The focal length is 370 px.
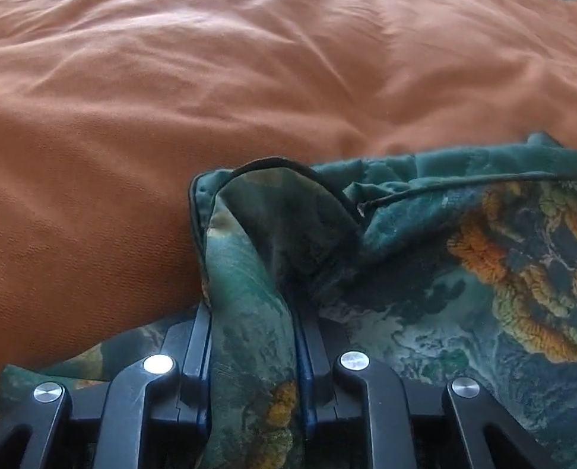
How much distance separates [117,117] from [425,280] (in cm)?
12.9

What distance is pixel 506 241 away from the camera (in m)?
0.119

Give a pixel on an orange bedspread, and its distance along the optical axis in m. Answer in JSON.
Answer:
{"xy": [134, 74], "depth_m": 0.145}

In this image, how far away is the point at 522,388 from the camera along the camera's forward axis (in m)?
0.089

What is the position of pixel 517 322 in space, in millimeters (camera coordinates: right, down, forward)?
(77, 31, 102)

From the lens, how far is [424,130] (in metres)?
0.175

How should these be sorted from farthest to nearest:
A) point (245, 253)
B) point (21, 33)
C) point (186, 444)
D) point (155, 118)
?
point (21, 33), point (155, 118), point (245, 253), point (186, 444)

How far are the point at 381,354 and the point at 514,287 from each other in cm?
5.4

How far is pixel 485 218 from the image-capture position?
0.123 metres

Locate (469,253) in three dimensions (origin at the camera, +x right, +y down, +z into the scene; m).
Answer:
(0.065, 0.008, 0.119)

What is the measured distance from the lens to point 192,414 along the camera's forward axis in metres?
0.066

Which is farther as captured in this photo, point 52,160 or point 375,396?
point 52,160

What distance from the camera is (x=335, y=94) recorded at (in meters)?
0.174

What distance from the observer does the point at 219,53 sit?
0.542 feet

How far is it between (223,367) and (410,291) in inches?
2.61

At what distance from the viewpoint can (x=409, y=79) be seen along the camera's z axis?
0.635ft

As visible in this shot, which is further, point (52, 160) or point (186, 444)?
point (52, 160)

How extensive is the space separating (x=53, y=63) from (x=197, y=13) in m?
0.100

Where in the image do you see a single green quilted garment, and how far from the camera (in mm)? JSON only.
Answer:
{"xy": [520, 282], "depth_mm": 110}
